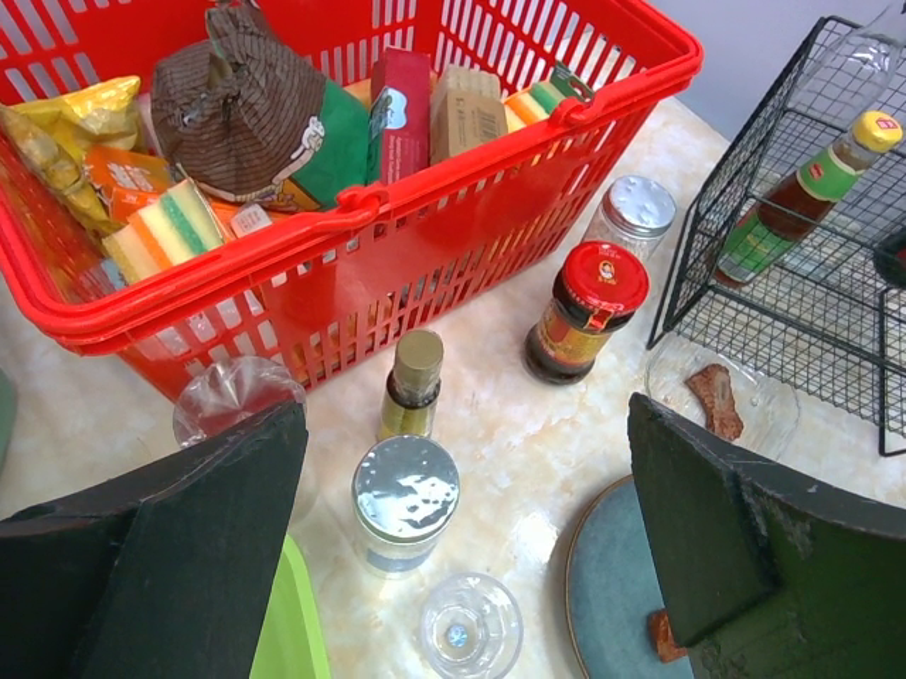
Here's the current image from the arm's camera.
Question: Is the red-lidded jar seen at column 602, row 279 sitting left or right of the sauce bottle seen at column 787, row 212 in the photo?
Answer: Left.

Question: Is the red-lidded jar seen at column 602, row 279 wider than a width of 10 centimeters?
Answer: Nope.

Question: If the silver-lidded jar seen at column 406, row 477 is the reference, is the sauce bottle seen at column 787, row 212 closer to the camera or farther away?
Answer: Farther.

Question: Across the image, toward the sauce bottle seen at column 787, row 212, which way does the silver-lidded jar seen at column 406, row 477 need to go? Left or right?
Answer: Right.

Question: The small bottle seen at column 414, row 381 is fixed in place; which horizontal direction should the red-lidded jar seen at column 602, row 279 be shifted to reach it?
Answer: Left.

